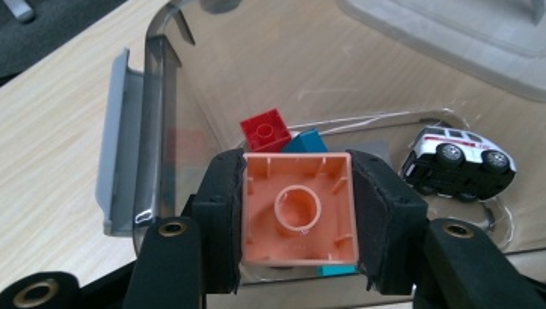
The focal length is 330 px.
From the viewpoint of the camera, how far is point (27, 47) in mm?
1245

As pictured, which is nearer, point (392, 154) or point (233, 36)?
point (233, 36)

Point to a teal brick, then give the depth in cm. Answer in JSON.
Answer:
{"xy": [306, 142], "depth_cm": 23.0}

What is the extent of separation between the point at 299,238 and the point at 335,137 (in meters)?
0.184

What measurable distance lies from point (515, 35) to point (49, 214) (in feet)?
1.413

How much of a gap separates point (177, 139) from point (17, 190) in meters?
0.211

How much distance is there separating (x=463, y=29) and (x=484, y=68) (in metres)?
0.045

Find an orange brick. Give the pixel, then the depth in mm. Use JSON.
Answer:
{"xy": [297, 210], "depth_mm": 103}

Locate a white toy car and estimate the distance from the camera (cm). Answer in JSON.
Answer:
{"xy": [459, 162], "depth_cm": 21.0}

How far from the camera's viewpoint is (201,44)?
19.2 cm

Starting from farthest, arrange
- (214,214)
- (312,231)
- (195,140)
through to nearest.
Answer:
(195,140)
(312,231)
(214,214)

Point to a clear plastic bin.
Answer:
(166, 94)

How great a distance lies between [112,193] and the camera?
12.6cm

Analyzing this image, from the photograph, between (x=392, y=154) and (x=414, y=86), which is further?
(x=414, y=86)

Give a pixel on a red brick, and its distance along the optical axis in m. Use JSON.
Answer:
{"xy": [266, 130], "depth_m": 0.255}

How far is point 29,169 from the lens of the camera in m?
0.280

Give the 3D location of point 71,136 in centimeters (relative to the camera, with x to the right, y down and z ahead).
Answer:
(-18.4, -1.6, 29.4)

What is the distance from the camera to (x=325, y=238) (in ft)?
0.320

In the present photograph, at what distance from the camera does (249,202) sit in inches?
4.16

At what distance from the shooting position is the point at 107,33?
353mm

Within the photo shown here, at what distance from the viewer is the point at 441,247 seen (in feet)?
0.214

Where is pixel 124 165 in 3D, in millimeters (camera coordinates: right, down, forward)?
(-62, 4, 135)
